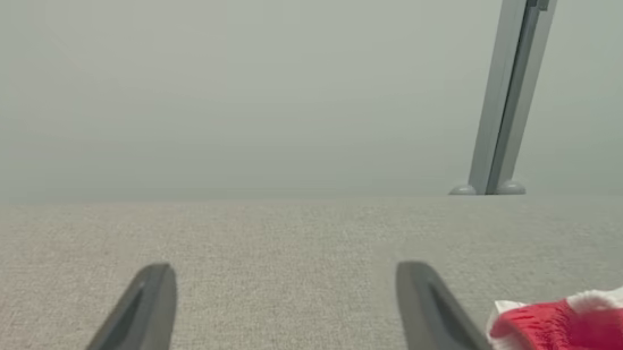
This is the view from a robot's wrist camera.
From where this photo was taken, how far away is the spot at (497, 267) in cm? Approx. 35.6 centimeters
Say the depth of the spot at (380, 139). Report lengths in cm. Approx. 75.0 centimeters
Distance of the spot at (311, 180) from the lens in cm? Approx. 76.7 centimeters
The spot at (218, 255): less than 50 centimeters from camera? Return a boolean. True
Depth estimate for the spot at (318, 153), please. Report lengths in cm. Approx. 75.1 centimeters
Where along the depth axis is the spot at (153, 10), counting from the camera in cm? Approx. 66.3 centimeters
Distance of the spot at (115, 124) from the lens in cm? Approx. 71.4 centimeters
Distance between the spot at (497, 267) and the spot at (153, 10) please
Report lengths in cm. Approx. 49.7 centimeters
